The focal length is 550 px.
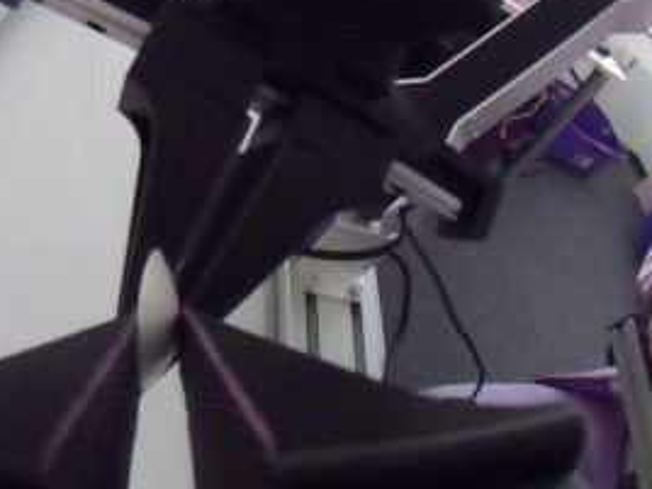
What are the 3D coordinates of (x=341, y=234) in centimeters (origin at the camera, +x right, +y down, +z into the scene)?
(1.2, -0.7, 40.5)

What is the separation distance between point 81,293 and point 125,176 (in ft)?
0.384

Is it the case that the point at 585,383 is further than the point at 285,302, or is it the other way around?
the point at 585,383

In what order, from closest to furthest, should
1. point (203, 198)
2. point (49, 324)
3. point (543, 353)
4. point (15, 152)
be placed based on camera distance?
point (203, 198), point (49, 324), point (15, 152), point (543, 353)

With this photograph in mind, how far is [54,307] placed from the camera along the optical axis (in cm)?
34.3

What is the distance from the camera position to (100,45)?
500 millimetres

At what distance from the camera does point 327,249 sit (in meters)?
0.415

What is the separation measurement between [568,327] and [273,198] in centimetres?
213.3

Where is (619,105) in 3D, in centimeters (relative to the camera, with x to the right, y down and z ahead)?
(199.0, -80.5, 319.3)

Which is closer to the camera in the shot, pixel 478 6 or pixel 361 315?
pixel 478 6

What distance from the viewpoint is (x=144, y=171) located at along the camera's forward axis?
12.0 cm

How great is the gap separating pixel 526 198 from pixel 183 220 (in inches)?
94.13

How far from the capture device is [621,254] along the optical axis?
8.558 ft

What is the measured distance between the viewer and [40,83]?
0.433 metres

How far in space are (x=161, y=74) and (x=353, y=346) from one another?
334 millimetres

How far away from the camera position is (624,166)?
3.324 metres

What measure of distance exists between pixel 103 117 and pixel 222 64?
0.377m

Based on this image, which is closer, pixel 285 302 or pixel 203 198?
pixel 203 198

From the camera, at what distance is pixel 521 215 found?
2216 mm

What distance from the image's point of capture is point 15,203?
0.364 metres

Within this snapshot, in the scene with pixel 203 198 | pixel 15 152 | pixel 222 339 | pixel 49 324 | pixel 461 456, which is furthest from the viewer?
pixel 15 152

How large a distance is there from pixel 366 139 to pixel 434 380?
1.469 m

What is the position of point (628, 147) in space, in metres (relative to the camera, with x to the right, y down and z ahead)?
(2.184, -0.584, 3.432)
